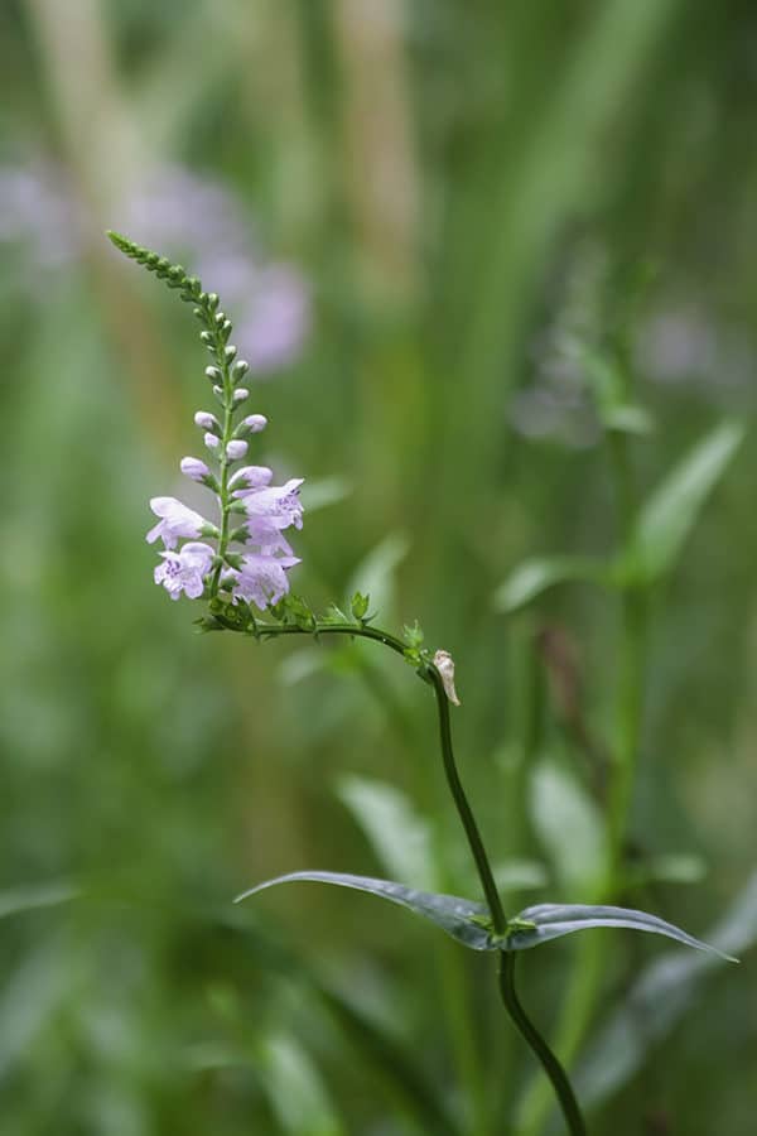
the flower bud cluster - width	40 mm
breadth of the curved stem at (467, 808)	3 mm
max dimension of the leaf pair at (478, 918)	135 mm
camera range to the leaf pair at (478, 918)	553 mm
